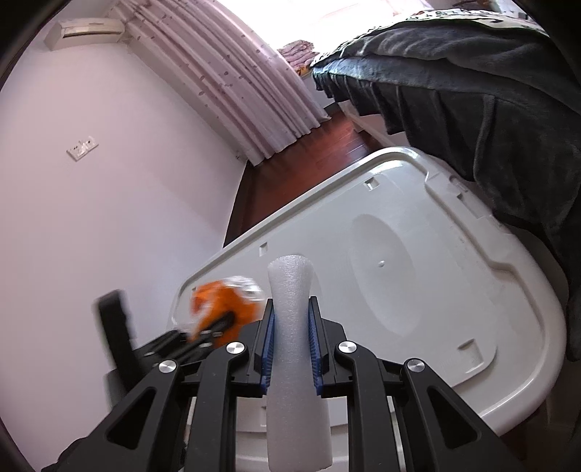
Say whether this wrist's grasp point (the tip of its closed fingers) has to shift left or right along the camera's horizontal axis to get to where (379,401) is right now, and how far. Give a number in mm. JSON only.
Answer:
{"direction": "right", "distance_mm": 24}

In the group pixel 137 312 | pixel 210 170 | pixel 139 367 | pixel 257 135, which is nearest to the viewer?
pixel 139 367

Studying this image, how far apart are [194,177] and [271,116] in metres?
0.894

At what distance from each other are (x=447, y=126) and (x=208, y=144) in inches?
67.35

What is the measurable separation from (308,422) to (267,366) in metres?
0.037

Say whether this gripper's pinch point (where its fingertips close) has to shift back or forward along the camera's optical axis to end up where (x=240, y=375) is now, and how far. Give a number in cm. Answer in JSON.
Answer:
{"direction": "back", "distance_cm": 6.2}

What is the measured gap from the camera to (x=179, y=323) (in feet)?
1.482

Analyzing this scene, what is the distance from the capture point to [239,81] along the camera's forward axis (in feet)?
4.501

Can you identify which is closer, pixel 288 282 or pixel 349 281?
pixel 288 282

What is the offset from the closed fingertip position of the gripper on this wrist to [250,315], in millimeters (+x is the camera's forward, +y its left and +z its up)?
(110, 49, -35)

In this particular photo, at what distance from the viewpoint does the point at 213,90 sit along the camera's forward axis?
140.4cm

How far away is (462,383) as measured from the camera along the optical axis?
0.120m

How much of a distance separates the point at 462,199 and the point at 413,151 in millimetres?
141

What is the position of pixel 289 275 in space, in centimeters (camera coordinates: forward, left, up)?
(11.7, 0.2, -1.3)

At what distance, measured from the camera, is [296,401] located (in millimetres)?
81

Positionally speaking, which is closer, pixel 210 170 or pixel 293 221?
pixel 293 221

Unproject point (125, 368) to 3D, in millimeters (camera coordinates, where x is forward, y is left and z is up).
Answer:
(121, 133, -93)

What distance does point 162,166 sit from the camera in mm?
994

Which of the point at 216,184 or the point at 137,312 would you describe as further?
the point at 216,184

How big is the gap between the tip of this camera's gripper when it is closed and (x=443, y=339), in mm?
144

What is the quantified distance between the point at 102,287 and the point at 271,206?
3.445 feet

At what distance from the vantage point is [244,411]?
23.0 centimetres

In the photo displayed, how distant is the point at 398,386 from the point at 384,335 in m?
0.151

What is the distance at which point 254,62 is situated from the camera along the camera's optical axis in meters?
1.265

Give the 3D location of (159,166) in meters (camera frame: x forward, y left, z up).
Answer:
(0.974, 0.716, 0.453)

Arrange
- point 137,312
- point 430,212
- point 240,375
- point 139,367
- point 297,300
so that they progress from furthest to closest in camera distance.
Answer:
point 137,312, point 430,212, point 139,367, point 297,300, point 240,375

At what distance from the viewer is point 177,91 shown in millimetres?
1362
